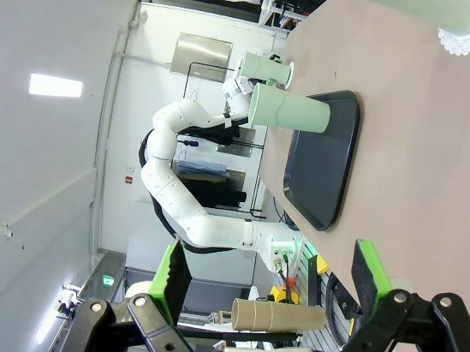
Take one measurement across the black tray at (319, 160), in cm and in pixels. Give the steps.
Actual size ≈ 26.5 cm
Edges: (306, 218), (335, 92)
Size in the image = √((335 - 306)² + (218 - 92)²) = 129 px
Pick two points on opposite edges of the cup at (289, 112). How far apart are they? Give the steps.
Actual size ≈ 7.1 cm
Edges: (286, 128), (293, 93)
Size in the image = √((293 - 286)² + (128 - 93)²) = 36 px
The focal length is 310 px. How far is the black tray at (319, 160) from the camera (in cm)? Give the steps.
Distance from the camera = focal length · actual size / size in the image = 310 · 26.5 / 129 = 63.7 cm
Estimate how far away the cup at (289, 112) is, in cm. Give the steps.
Distance from the camera = focal length · actual size / size in the image = 310 · 7.1 / 36 = 61.1 cm
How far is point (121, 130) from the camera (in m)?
4.13
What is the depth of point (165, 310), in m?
0.10
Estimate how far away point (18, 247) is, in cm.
204.8
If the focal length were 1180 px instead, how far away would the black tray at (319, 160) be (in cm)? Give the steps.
Distance from the camera = focal length · actual size / size in the image = 1180 · 26.5 / 129 = 242.4 cm
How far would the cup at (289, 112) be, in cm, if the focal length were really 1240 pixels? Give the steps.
Distance from the camera = focal length · actual size / size in the image = 1240 · 7.1 / 36 = 244.6 cm
